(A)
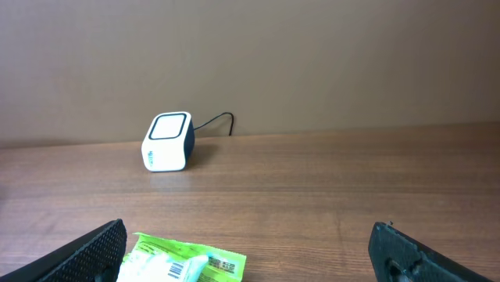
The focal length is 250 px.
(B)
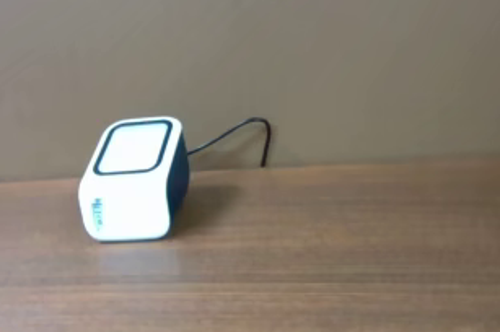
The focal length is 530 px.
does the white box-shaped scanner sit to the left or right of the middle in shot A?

Left.

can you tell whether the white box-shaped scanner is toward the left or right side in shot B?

Left.

